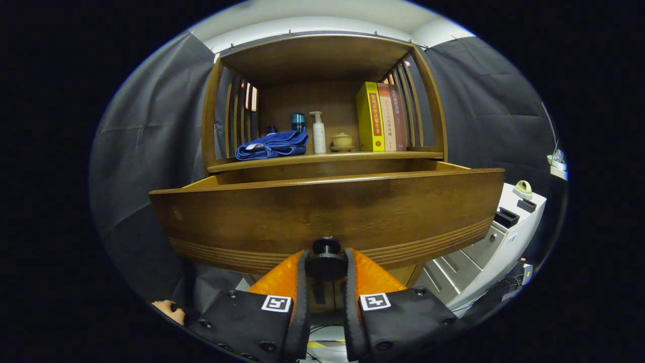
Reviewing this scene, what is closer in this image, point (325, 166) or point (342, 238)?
point (342, 238)

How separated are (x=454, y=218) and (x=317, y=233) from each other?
0.533 ft

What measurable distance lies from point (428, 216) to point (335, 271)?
11.3 centimetres

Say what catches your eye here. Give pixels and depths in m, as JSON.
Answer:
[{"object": "folded blue towel", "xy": [273, 145], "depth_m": 0.389}, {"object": "drawer", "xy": [327, 217], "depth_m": 0.145}, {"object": "small tan lidded pot", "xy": [342, 142], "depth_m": 0.553}, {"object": "white pump bottle", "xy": [318, 132], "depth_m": 0.583}, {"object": "small dark blue cup", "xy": [297, 122], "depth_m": 0.558}]

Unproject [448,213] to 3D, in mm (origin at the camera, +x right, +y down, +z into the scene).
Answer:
(137, 32, 149)

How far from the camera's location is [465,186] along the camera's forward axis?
141 mm

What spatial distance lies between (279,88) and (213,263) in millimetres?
767

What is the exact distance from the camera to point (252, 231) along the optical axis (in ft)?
0.484

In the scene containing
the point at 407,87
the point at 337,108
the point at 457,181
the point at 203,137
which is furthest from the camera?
the point at 337,108

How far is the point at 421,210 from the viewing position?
0.146 metres

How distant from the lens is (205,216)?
0.472 feet

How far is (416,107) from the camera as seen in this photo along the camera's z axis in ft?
1.251

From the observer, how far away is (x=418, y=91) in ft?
2.443

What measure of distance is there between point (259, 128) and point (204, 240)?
61.1cm

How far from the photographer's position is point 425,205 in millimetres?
145

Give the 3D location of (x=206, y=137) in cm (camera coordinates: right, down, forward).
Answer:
(-28.7, -13.7, 29.8)

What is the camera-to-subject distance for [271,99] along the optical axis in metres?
0.609

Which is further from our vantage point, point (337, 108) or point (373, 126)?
point (337, 108)
